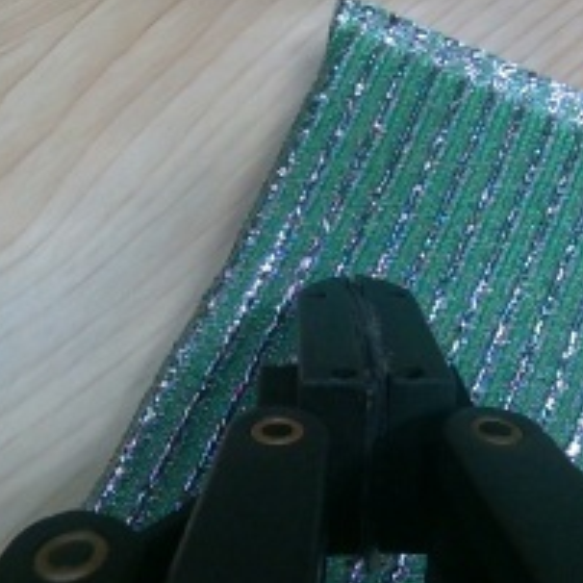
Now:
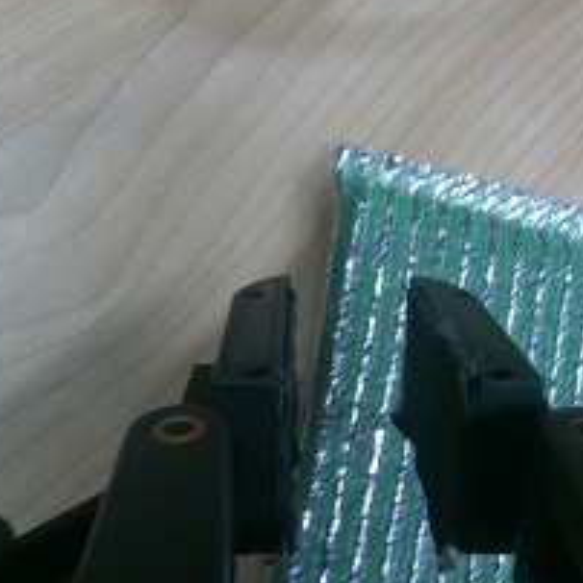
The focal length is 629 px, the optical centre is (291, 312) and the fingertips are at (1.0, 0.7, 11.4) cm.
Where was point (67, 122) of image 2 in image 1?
[2, 77]
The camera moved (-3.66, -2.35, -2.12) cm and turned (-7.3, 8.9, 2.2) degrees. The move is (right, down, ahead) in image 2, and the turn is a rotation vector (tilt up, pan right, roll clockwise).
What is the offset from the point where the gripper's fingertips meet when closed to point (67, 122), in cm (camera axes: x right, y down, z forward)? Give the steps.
Match in image 1: (2, 77)
Lens distortion: small
Without the rotation = (2, 77) rotated by (7.3, -8.9, -2.2) degrees = (-162, -32)
Parallax in x = -162 − 67 = -229 px
Pixels from centre = -162 − 291 = -453 px
Depth = (focal length × move right − pixels from centre × move ahead) ÷ parallax = (629 × (-3.66) − (-453) × (-2.12)) ÷ (-229) = (-2302.14 − 960.36) ÷ (-229) = -3262.5 ÷ (-229) = 14.2 cm
Right of the camera = (x − centre x) × depth ÷ focal length = (67 − 291) × 14.2 ÷ 629 = -5.1 cm
Down from the camera = (y − centre y) × depth ÷ focal length = (122 − 312) × 14.2 ÷ 629 = -4.3 cm
From the fingertips = (right, down, depth) − fingertips = (-5.1, -4.3, 14.2) − (1.0, 0.7, 11.4) = (-6.1, -5.0, 2.8) cm
If I closed now, would that point be between the fingertips? no
